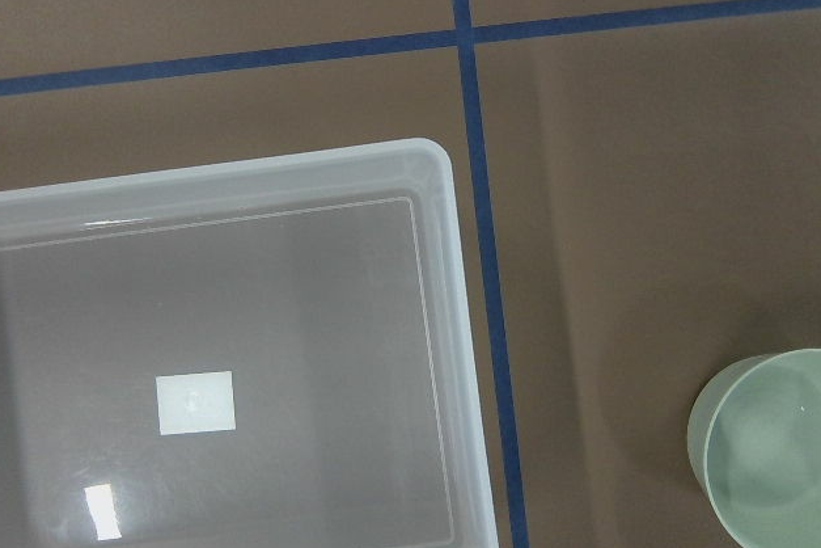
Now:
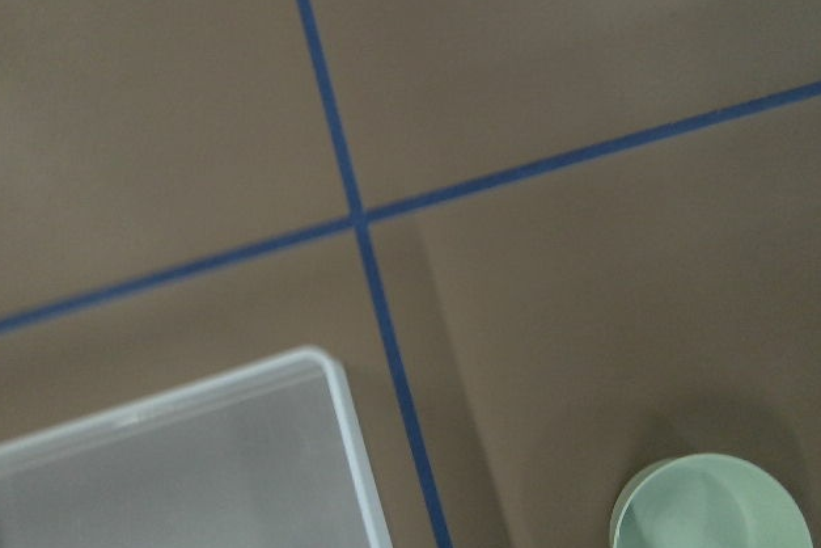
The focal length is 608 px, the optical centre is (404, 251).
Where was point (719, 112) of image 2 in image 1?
out of view
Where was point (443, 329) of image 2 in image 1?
[541, 176]
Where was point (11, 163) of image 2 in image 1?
out of view
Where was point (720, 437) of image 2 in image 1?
out of view
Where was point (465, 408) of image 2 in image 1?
[552, 266]
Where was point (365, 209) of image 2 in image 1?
[474, 27]
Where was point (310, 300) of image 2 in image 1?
[396, 121]
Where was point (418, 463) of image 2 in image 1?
[491, 317]
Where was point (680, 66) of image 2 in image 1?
out of view
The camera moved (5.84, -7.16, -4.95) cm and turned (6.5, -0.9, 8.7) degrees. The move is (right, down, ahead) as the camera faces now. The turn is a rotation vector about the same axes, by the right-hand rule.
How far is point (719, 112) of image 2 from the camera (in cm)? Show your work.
In image 1: out of view, so can't triangulate
Depth ≈ 43.9 cm
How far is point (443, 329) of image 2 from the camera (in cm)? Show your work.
In image 1: (541, 176)
Lens distortion: small
Without the rotation = (541, 176) rotated by (-6.5, 0.9, -8.7) degrees = (542, 225)
Shift in y = 225 - 329 = -104 px
Pixels from centre = 225 - 251 = -26 px
Depth = (focal length * move down - pixels from centre * move ahead) / shift = (608 * (-7.16) - (-26) * (-4.95)) / (-104) = (-4353.28 - 128.7) / (-104) = -4481.98 / (-104) = 43.1 cm
